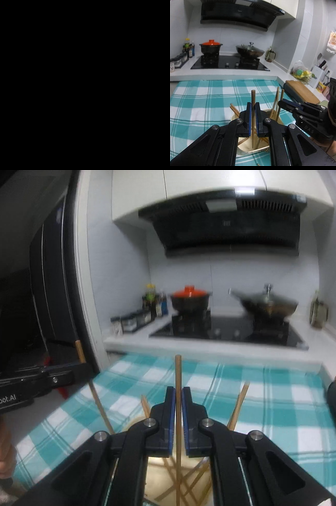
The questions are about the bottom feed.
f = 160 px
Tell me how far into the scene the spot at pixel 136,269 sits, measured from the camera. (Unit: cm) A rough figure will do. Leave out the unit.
103
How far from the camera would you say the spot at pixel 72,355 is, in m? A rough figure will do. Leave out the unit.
0.97
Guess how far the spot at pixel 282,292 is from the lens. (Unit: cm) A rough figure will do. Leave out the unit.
80
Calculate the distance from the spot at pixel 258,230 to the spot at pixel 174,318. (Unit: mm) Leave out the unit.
714
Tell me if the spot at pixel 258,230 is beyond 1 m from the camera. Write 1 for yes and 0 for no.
0
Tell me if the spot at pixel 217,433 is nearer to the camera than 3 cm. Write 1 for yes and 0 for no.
0
